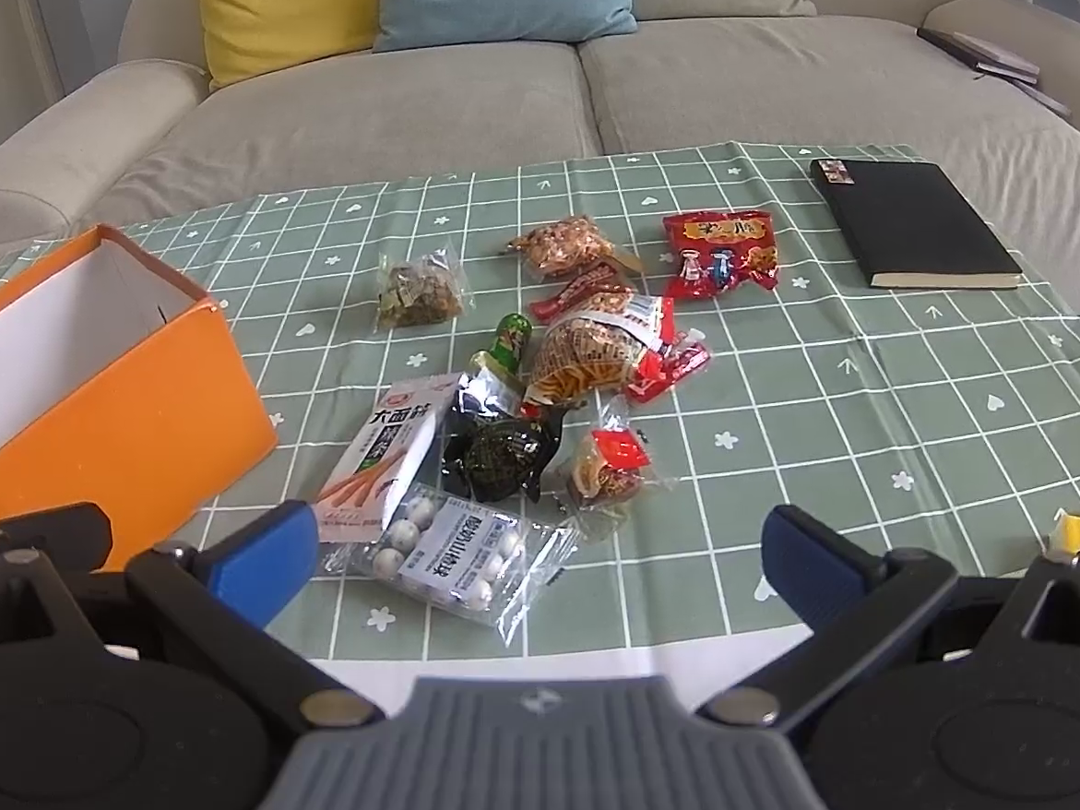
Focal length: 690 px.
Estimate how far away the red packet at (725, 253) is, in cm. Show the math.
Actual span: about 7.4 cm
Edges: (676, 256), (777, 251)
Span in the image = sqrt((777 - 676)^2 + (256 - 251)^2) = 101 px
Distance = focal length * actual span / span in the image = 690 * 7.4 / 101 = 50.6 cm
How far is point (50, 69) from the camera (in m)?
2.255
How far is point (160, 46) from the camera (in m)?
1.179
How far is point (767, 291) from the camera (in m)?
0.481
